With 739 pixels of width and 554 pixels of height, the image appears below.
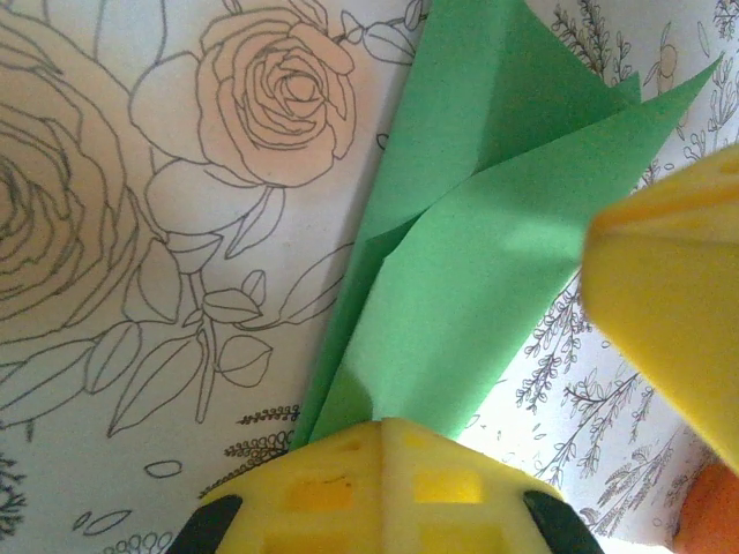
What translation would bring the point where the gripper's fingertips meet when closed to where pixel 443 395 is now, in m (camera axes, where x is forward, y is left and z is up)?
(0.009, -0.014, 0.008)

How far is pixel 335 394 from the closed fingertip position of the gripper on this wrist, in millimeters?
18

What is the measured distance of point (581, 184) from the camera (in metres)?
0.112

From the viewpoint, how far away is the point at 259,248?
0.236ft

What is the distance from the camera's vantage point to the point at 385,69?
3.06 inches

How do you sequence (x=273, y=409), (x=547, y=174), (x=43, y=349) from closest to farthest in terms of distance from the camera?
(x=43, y=349) → (x=273, y=409) → (x=547, y=174)

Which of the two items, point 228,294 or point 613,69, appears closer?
point 228,294

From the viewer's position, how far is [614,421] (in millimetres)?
159

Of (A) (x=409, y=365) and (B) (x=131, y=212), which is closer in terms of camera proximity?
(B) (x=131, y=212)

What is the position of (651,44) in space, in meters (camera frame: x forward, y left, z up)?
(0.122, -0.076, 0.064)

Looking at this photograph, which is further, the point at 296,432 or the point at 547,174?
the point at 547,174

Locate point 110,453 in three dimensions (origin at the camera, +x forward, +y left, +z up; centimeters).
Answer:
(6.5, 3.9, -2.6)

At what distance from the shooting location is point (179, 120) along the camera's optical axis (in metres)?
0.062

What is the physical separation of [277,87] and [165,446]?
0.058m

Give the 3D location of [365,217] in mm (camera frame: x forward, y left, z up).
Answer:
(81, 1, 11)

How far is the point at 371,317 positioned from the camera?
0.085m

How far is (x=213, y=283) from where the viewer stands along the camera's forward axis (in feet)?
0.226

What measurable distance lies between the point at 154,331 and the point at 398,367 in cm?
4.7

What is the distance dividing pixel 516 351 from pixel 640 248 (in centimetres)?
5.6

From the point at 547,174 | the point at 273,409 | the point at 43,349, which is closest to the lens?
the point at 43,349

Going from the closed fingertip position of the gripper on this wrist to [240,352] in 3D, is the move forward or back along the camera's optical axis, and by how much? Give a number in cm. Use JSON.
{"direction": "back", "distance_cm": 2.0}

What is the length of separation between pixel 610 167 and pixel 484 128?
0.158ft

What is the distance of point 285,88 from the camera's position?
69 millimetres

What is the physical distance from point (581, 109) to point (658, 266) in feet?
0.209

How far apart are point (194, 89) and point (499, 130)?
61 mm

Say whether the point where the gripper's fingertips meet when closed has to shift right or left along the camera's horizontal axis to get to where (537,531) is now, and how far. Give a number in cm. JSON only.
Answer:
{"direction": "right", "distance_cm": 1.8}

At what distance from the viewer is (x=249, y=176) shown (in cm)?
6.9
